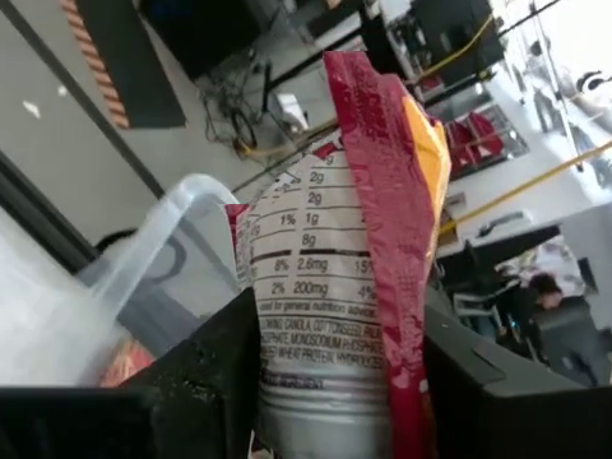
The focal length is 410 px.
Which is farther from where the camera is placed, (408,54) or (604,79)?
(604,79)

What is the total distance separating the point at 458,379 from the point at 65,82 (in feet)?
5.728

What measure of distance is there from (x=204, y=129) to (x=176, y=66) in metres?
0.366

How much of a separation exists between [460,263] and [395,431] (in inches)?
227.23

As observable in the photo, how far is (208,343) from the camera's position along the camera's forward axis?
2.76 inches

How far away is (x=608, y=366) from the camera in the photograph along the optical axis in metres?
3.647

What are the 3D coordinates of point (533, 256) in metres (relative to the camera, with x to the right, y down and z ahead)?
(2.590, 0.316, 4.908)

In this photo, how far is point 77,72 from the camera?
4.953ft

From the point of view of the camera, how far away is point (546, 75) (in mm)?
4331

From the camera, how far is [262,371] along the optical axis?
0.271 ft

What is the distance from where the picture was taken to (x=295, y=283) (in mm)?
82

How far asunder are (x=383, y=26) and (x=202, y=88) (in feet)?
3.909

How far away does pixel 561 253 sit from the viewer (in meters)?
4.808

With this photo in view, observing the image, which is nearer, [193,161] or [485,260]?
[193,161]

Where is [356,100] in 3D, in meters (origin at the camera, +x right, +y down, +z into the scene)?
(0.010, -0.027, 0.087)

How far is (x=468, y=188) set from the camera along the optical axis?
200.01 inches

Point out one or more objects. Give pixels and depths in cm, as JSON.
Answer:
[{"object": "red-pink noodle packet", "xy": [355, 242], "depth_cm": 8.2}]

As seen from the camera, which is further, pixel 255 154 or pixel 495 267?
pixel 495 267
